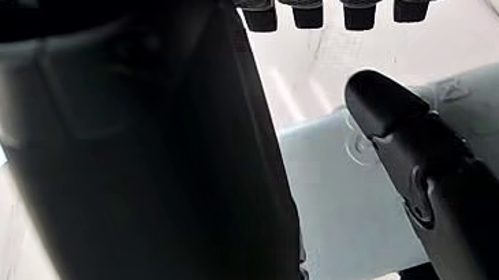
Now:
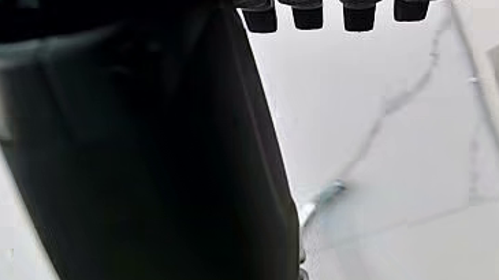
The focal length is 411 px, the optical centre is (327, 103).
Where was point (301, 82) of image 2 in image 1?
hidden
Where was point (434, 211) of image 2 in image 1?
out of view
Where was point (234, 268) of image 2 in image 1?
on the gripper
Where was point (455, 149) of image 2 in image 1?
out of view
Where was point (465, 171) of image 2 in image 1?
out of view
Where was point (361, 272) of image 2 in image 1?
out of view
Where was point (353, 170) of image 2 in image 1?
out of view
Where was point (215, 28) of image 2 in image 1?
on the gripper
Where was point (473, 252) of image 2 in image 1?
out of view
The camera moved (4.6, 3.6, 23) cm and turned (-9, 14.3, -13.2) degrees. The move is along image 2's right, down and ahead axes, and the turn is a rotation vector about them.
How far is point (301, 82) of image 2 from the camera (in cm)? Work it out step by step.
Match in image 1: hidden, so can't triangulate
Depth by eye ≈ 56.5 cm
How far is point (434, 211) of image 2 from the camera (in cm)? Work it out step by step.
Match in image 1: out of view, so can't triangulate
Depth by eye ≈ 53.5 cm
